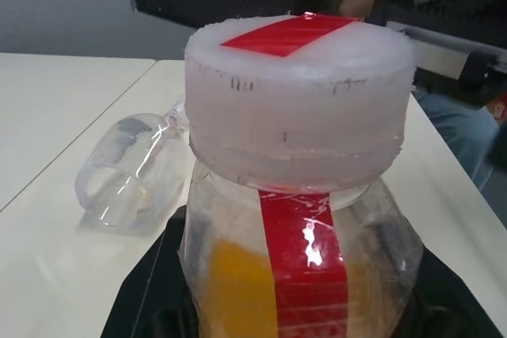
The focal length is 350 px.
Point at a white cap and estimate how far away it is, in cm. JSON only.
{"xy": [306, 121], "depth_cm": 5.3}
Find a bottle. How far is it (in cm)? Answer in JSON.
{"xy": [327, 216], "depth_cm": 5.8}
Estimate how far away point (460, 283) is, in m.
0.064
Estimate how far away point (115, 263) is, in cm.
22.8
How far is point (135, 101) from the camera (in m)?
0.445
